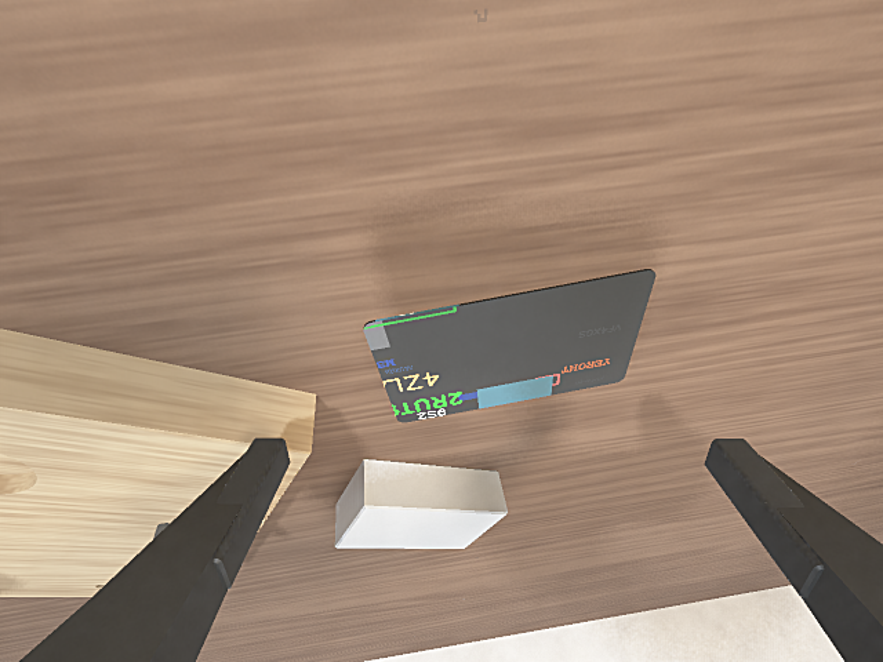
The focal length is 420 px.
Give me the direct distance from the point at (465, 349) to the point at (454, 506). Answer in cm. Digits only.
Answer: 8.0
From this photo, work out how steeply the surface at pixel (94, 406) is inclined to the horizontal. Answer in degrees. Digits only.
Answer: 90
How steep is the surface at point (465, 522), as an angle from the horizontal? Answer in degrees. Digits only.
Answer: 0
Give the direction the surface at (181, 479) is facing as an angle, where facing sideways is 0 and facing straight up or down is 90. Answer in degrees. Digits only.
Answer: 90
